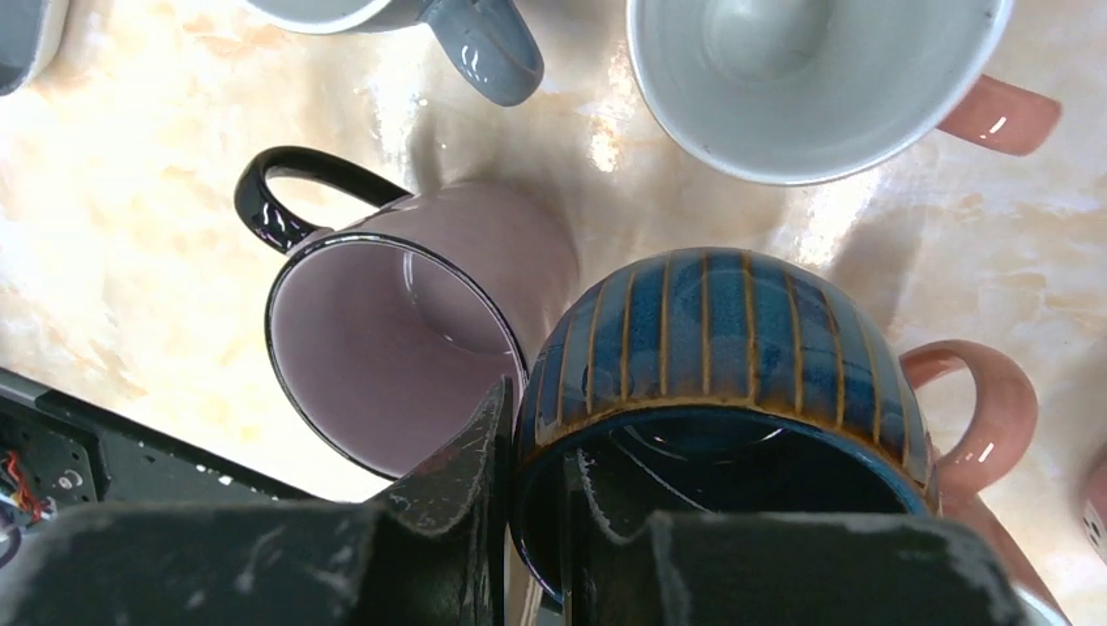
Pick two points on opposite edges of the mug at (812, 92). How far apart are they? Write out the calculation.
True span ≈ 8.5 cm
Edge pixels: (641, 92), (1029, 92)
Span in the image = 1029 − 641 = 388 px
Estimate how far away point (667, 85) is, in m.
0.12
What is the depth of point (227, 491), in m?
0.36
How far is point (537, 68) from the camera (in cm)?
15.7
